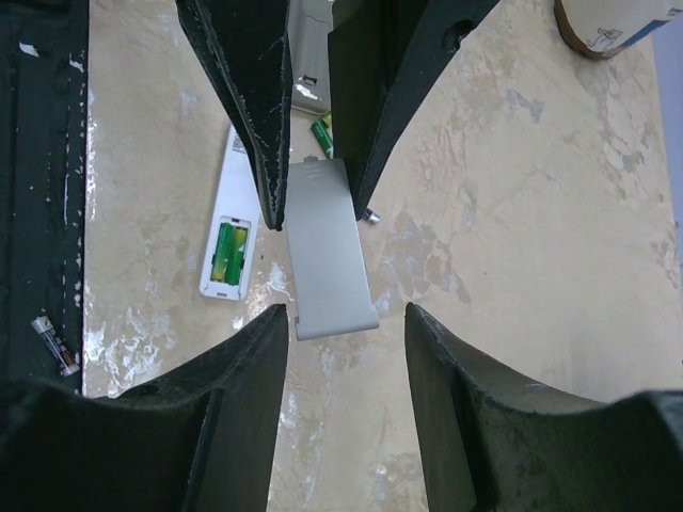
### What is the forward (approach-axis) distance from the jaw tips to the dark battery located at (41, 324)? Tell me briefly.
Approximately 2.4 inches.

### left/right distance from the fingertips to the dark battery located at (41, 324)
Tell me briefly.
Something like 8.0 inches to the left.

